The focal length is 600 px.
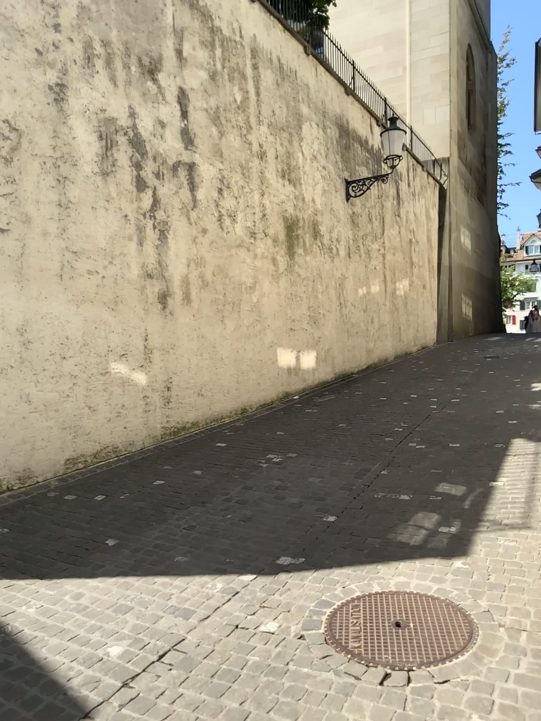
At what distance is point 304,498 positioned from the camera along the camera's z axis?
4.83 metres

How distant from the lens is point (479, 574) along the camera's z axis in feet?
11.4

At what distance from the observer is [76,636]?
9.55 feet

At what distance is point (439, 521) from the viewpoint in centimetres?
422

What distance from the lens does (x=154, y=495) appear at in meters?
4.91

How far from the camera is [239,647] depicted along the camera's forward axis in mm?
2814

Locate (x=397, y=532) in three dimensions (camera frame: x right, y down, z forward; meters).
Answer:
(0.86, 1.19, 4.11)

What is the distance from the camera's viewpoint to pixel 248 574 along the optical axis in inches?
144

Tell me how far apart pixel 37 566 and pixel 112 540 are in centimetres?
55

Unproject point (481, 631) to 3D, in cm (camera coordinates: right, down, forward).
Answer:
(100, 130, 285)

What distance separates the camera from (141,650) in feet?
9.20

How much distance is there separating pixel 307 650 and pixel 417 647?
19.7 inches

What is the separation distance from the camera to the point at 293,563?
377cm

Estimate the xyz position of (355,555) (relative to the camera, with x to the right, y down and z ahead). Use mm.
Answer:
(533, 1257, 3840)
